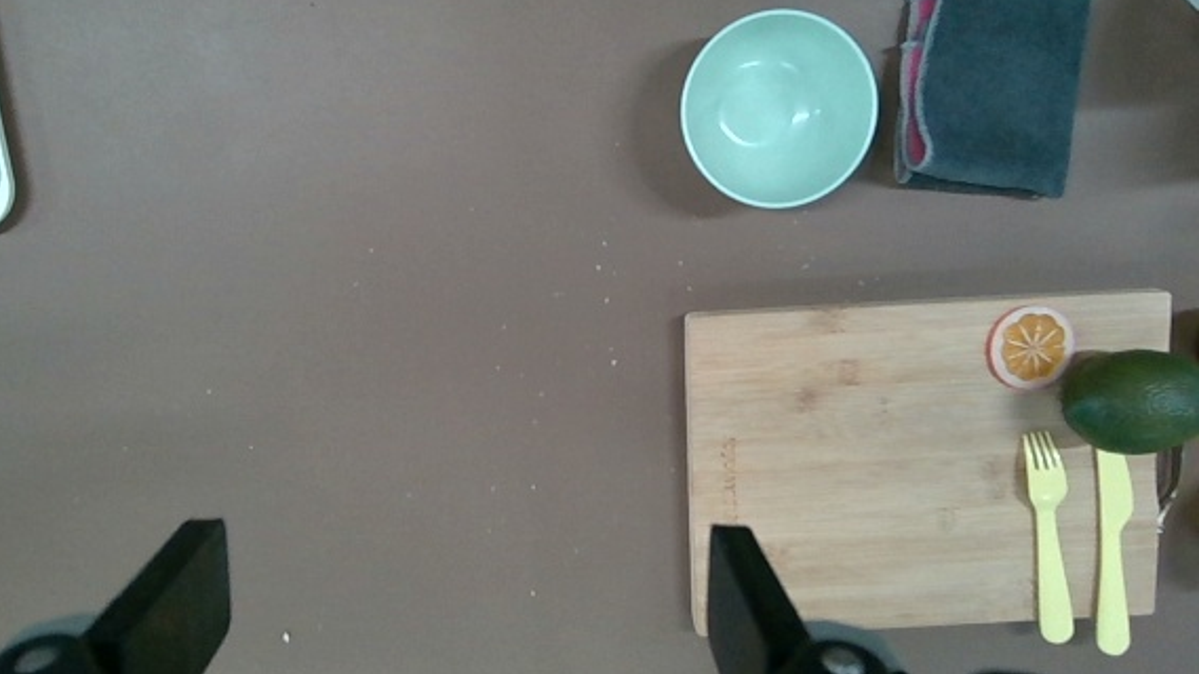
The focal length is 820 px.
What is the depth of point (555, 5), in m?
0.541
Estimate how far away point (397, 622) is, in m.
0.603
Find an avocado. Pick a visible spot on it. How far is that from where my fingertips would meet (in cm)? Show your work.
Where the fingertips would meet: at (476, 544), depth ~ 16.4 cm
Avocado: at (1130, 401), depth ~ 50.0 cm
Forward = object depth - fingertip depth = 50.0 - 16.4 = 33.6 cm
Right of the fingertips ~ 38.3 cm
Down from the fingertips ~ 3.5 cm
Straight-line distance = sqrt(forward**2 + right**2 + down**2) = sqrt(33.6**2 + 38.3**2 + 3.5**2) = 51.1 cm
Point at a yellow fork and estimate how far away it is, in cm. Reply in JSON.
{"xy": [1046, 481], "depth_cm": 55.4}
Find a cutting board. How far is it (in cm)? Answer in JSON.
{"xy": [854, 432], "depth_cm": 56.1}
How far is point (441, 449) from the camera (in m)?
0.584
